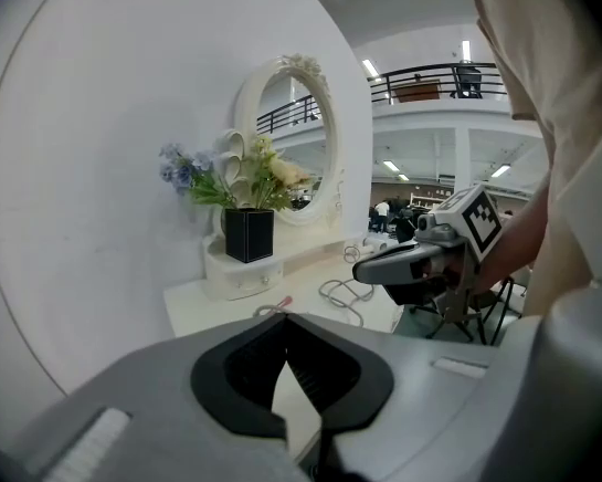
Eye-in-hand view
lens-to-spot at pixel (386, 196) distance = 5260 mm.
camera depth of the spot at pixel (368, 88) = 1106 mm.
sensor-to-spot at pixel (306, 270) distance = 588 mm.
the spot at pixel (404, 196) range from camera = 4889 mm.
the spot at pixel (189, 276) depth from viewpoint = 424 mm.
estimated depth of the spot at pixel (204, 189) = 303 mm.
